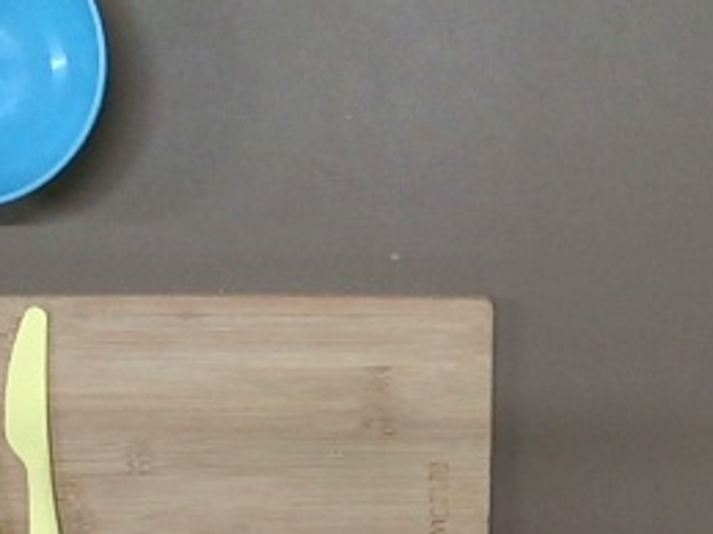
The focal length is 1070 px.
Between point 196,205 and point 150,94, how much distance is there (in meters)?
0.058

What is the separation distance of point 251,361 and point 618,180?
0.670 ft

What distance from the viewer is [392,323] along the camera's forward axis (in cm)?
53.4

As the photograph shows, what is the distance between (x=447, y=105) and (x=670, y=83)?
0.110m

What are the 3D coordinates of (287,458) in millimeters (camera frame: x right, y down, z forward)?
(-35, 98, 538)

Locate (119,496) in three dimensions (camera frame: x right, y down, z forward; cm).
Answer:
(-12.1, 11.8, 54.0)

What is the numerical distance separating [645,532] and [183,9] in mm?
354

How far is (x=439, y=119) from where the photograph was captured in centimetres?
54.0

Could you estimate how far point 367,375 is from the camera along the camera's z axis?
0.535 metres

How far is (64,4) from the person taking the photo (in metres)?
0.513

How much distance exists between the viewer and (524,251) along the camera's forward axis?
21.33 inches

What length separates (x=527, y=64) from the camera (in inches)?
21.17

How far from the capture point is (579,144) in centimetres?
53.9

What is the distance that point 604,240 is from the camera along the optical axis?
54.1 centimetres

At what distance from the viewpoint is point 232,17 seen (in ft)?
1.768

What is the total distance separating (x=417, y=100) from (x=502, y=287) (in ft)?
0.334

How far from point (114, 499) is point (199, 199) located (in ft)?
0.522

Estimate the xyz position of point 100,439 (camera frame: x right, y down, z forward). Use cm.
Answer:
(-13.0, 8.8, 53.8)
